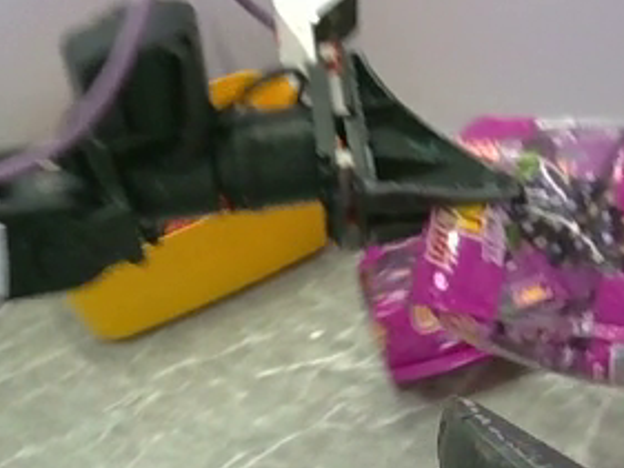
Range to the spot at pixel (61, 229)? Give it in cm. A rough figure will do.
About 44 centimetres.
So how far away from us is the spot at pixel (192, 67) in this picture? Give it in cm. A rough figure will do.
About 44 centimetres.
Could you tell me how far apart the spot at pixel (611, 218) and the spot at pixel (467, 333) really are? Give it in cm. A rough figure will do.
About 9 centimetres.
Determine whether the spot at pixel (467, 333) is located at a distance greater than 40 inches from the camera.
No.
